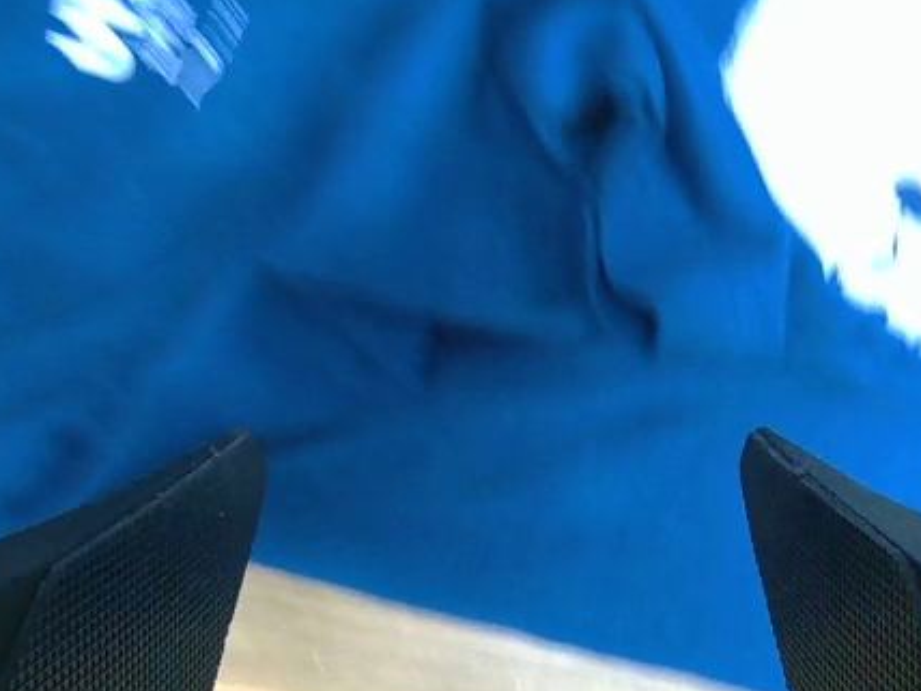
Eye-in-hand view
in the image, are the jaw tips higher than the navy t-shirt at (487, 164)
No.

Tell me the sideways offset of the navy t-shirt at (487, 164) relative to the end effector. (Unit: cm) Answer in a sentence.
Lining my fingers up with the navy t-shirt takes a sideways move of 0.4 centimetres to the left.

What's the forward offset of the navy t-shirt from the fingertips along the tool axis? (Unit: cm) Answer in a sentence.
The forward offset of the navy t-shirt from the gripper's fingertips along the gripper's axis is 7.0 centimetres.

